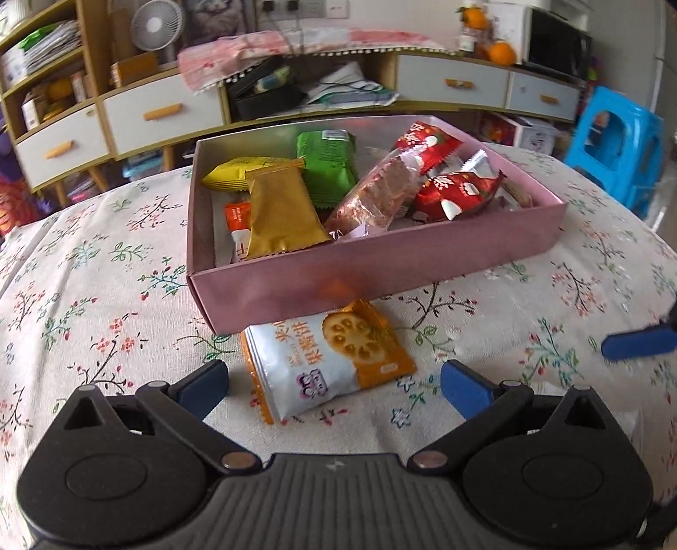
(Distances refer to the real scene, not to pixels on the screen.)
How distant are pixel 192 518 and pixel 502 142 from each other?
5.033 ft

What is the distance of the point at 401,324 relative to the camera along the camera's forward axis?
173mm

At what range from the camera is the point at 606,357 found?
14.6 centimetres

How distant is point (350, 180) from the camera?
8.63 inches

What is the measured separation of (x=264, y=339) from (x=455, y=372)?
8.7 centimetres

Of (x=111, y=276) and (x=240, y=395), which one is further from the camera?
(x=111, y=276)

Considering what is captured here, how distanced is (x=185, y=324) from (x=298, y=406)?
8.5 cm

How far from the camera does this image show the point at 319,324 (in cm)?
15.2

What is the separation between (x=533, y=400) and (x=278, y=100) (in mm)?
987

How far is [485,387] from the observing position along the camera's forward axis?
0.326ft

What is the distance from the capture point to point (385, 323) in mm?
168

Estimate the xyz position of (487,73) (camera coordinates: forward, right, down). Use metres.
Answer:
(0.933, 0.544, -0.742)

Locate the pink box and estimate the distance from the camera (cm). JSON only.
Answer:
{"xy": [381, 273], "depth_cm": 17.2}

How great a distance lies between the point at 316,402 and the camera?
5.19 inches

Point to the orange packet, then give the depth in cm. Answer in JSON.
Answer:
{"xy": [328, 358], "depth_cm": 14.0}

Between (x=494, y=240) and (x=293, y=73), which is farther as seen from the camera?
(x=293, y=73)

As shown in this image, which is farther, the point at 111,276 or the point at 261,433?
the point at 111,276

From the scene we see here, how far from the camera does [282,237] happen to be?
0.153m

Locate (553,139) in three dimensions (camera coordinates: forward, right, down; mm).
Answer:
(1136, 964, -623)

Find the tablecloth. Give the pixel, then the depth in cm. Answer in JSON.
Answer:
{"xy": [97, 299], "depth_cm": 18.4}
